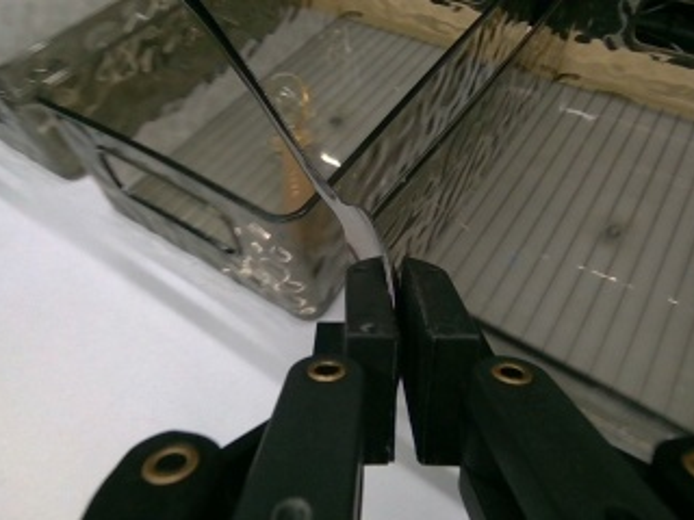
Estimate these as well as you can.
**Question:** Which sits further from the lens, pixel column 675, row 367 or pixel column 293, row 22?
**Answer:** pixel column 293, row 22

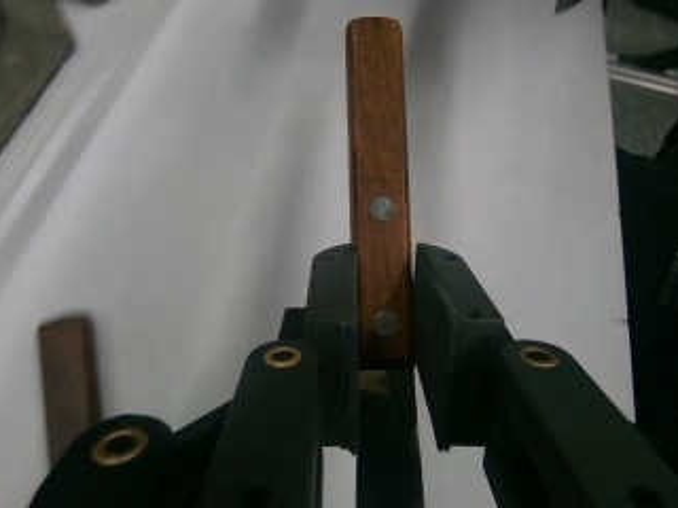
**Question:** Which sits further from the lens, pixel column 325, row 178 or the wooden handle at column 378, row 202?
**Answer:** pixel column 325, row 178

